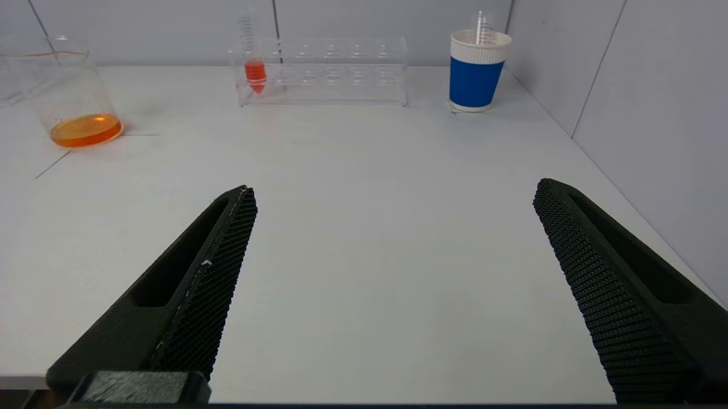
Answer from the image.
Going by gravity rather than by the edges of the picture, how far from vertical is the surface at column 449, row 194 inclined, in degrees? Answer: 90
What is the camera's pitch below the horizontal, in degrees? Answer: 38
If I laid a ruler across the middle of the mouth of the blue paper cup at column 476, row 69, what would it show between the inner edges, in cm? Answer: 6.8
